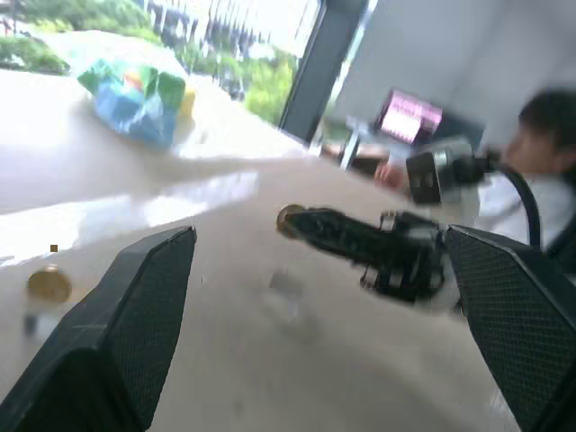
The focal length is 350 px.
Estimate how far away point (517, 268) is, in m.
0.07
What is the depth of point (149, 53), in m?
0.45
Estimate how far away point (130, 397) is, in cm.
6.0
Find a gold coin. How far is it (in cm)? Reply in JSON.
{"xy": [49, 283], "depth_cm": 16.6}
